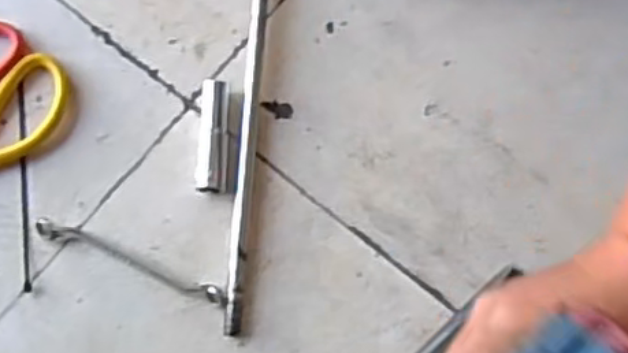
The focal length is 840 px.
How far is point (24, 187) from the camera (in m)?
0.598
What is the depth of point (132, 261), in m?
0.574
